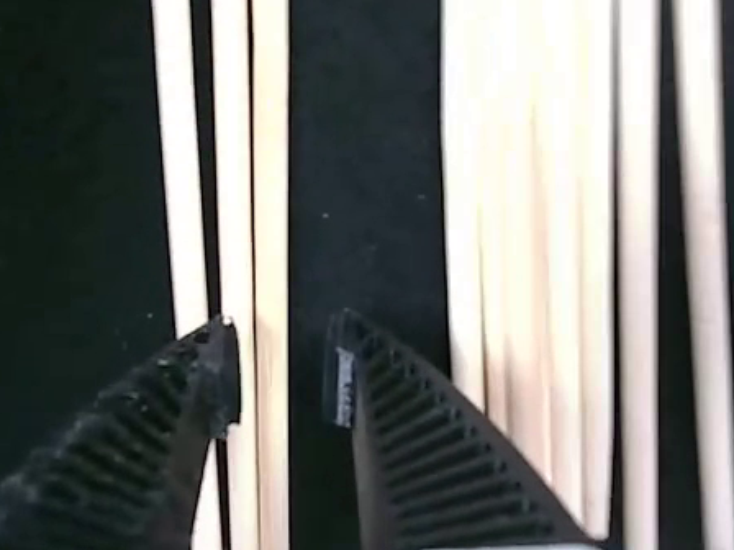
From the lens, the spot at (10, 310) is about 13 centimeters away.
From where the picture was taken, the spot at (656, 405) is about 15 centimeters away.
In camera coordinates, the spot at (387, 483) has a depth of 10 centimeters.
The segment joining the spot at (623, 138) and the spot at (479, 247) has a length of 3 centimeters.
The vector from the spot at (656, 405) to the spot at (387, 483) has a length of 7 centimeters.
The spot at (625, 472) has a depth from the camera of 15 centimeters.
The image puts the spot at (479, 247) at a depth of 13 centimeters.
